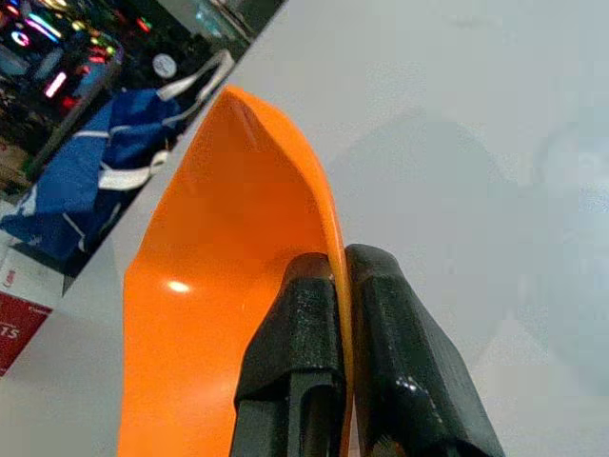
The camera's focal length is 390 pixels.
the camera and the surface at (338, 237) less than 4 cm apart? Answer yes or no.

No.

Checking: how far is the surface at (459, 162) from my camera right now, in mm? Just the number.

245

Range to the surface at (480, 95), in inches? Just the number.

10.2

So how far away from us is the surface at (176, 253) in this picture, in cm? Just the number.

21.5

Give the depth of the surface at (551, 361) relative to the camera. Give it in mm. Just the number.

164

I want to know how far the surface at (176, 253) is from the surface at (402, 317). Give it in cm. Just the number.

17.4

